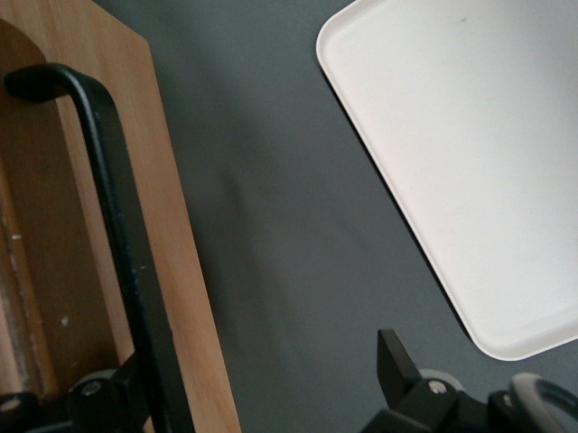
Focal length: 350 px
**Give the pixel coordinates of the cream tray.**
[470, 161]

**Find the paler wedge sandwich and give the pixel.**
I don't see the paler wedge sandwich anywhere in the frame.

